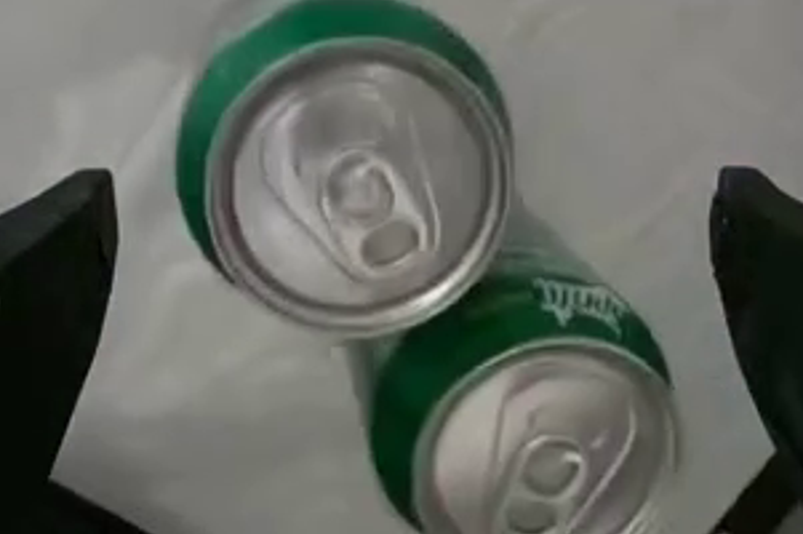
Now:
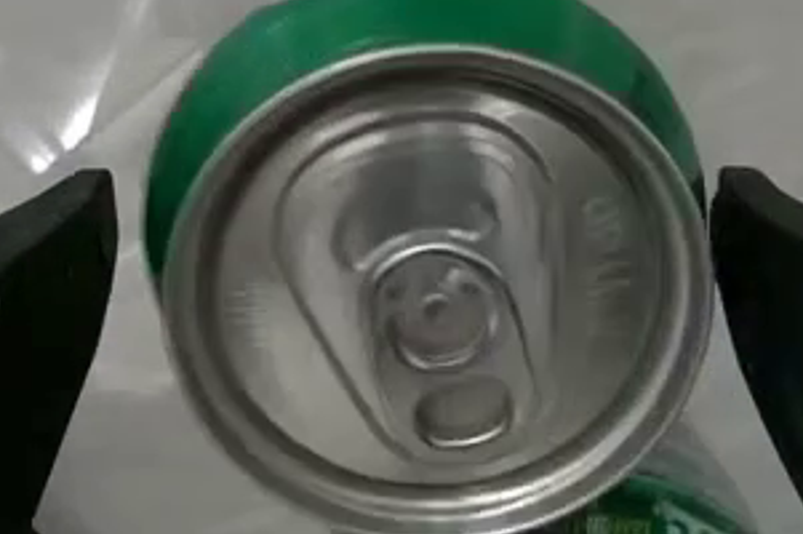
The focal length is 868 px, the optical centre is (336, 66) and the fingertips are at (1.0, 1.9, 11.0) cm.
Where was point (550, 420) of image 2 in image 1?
[442, 243]
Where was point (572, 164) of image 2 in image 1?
[418, 95]
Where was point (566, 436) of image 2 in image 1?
[456, 254]
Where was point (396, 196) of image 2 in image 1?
[324, 129]
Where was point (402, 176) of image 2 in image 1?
[325, 118]
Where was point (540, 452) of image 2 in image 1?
[443, 265]
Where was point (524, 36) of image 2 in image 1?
[376, 26]
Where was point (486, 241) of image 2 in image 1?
[381, 144]
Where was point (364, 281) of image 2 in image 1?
[315, 180]
